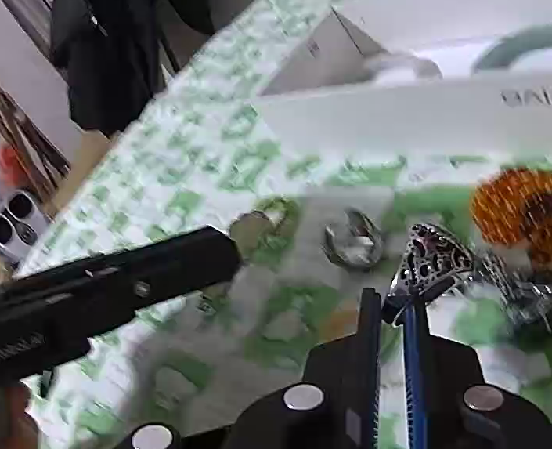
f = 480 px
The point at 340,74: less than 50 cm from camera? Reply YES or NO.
YES
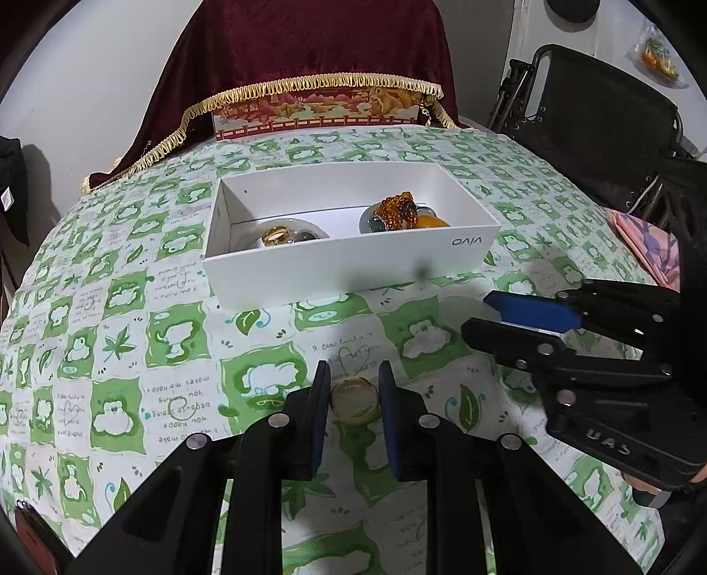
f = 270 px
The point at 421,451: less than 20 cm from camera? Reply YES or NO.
YES
